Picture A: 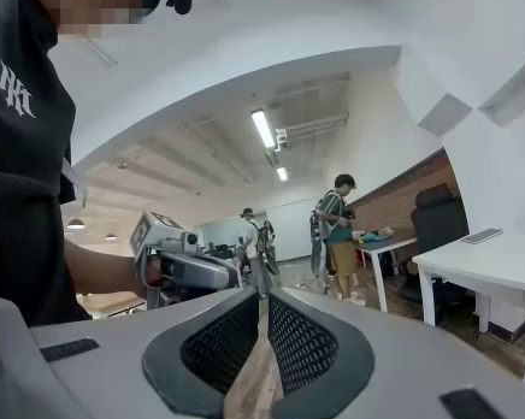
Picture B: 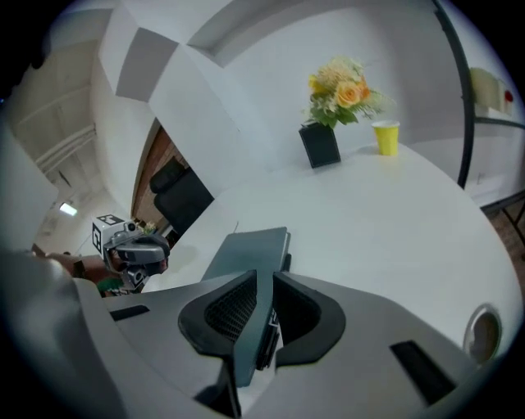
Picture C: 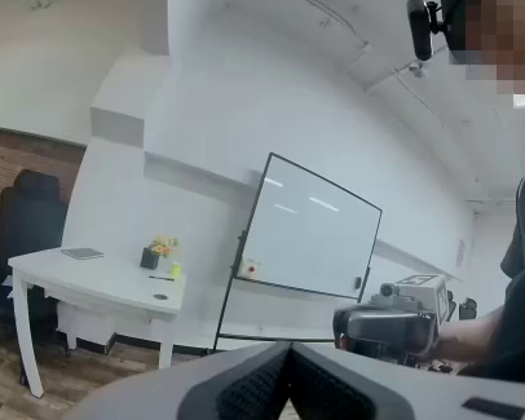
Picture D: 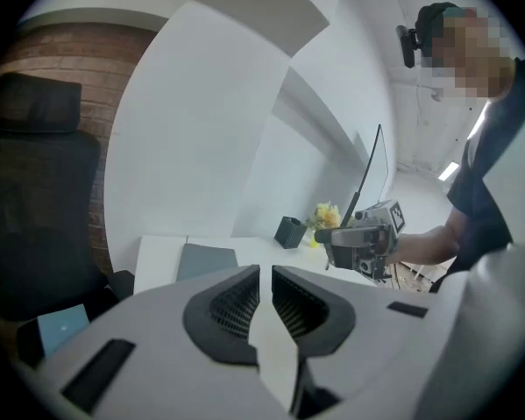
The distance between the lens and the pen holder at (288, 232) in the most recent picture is 2 feet.
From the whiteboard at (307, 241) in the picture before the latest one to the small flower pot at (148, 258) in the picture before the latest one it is 3 feet.
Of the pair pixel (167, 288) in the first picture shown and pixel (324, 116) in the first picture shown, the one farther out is pixel (324, 116) in the first picture shown.
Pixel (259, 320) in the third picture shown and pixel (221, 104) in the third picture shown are 6 feet apart.
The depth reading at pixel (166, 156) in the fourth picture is 1 foot.
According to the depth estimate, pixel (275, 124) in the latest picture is 2 feet from the camera.
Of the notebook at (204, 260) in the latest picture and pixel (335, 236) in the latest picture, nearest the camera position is pixel (335, 236) in the latest picture.
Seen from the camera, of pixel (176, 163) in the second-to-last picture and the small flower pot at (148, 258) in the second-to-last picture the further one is pixel (176, 163) in the second-to-last picture.
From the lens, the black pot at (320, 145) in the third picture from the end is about 1 foot away.
